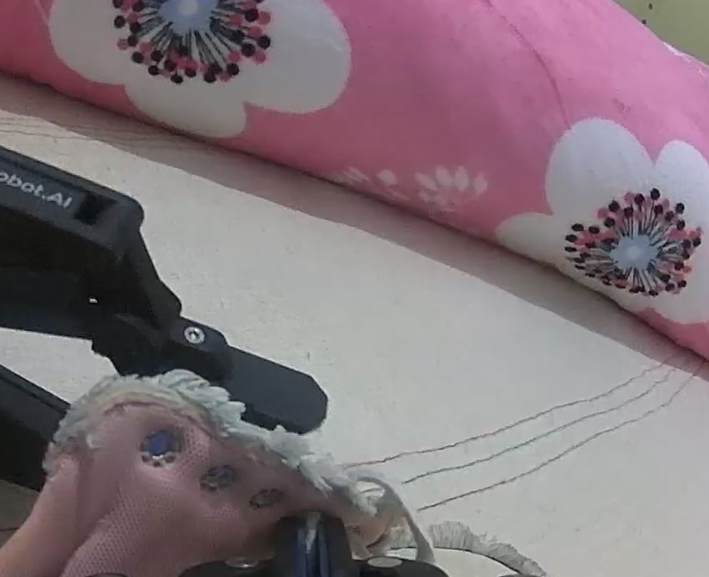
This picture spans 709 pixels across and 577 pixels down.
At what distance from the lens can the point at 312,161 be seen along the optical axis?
1.597ft

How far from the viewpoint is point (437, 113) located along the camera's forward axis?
45.1 cm

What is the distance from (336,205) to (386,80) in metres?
0.10

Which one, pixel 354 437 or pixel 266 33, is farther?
pixel 266 33

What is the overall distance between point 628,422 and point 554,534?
0.15 meters

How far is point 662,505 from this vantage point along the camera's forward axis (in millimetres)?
334

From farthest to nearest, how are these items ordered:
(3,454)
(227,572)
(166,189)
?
(166,189)
(3,454)
(227,572)

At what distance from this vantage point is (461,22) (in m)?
0.43

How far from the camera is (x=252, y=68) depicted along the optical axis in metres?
0.44

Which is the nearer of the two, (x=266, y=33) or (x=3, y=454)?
(x=3, y=454)

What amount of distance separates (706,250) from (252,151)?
40.2 cm

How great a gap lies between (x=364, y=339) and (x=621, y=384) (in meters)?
0.22

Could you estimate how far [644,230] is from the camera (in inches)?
19.07

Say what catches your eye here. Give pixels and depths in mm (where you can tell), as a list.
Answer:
- white lace [333,477]
- bed [461,357]: 370 mm

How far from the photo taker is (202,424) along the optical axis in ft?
0.38

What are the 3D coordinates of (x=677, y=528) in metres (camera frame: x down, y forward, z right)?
(0.138, 0.323, 0.203)

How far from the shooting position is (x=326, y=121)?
0.46 m

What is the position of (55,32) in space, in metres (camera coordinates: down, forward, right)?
(-0.215, 0.427, -0.232)
